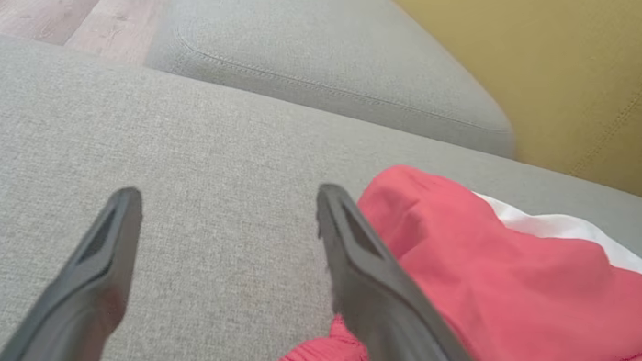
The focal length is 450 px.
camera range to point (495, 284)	9.2 in.
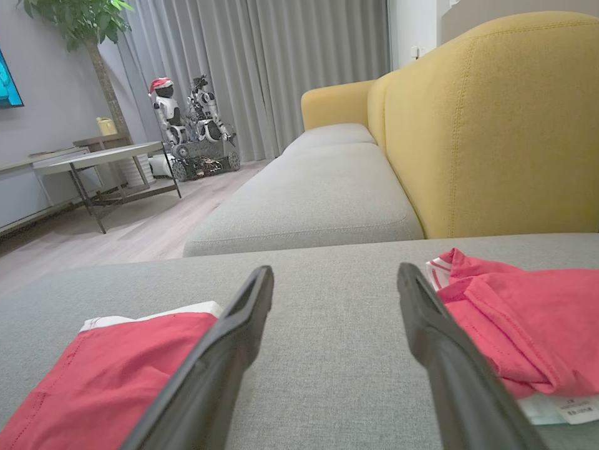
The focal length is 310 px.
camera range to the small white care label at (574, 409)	6.4 in.
